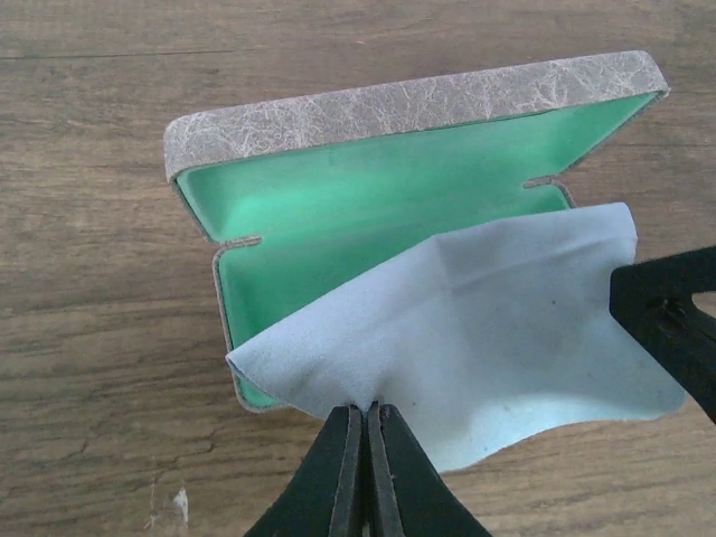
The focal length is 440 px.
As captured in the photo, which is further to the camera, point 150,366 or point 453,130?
point 150,366

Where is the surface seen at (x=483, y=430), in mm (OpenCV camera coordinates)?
(30, 39, 108)

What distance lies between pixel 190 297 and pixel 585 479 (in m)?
0.176

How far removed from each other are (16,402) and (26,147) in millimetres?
117

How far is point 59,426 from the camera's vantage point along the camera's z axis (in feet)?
0.521

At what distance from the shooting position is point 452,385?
107mm

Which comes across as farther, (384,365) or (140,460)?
(140,460)

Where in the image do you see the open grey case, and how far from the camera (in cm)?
[335, 111], 12.0 cm

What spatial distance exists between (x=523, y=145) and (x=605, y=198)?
0.269 feet

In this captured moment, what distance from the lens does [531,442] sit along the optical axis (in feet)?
0.575

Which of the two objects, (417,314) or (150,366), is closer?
(417,314)

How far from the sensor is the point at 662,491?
0.173 m

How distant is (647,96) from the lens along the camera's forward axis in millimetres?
142

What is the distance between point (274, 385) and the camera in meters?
0.093

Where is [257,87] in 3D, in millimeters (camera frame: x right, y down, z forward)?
(-55, -97, 229)

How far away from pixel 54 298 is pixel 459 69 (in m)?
0.232

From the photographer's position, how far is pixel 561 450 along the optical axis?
0.175m

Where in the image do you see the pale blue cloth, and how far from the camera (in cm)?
(481, 324), 11.1 cm

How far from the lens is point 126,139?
0.683ft
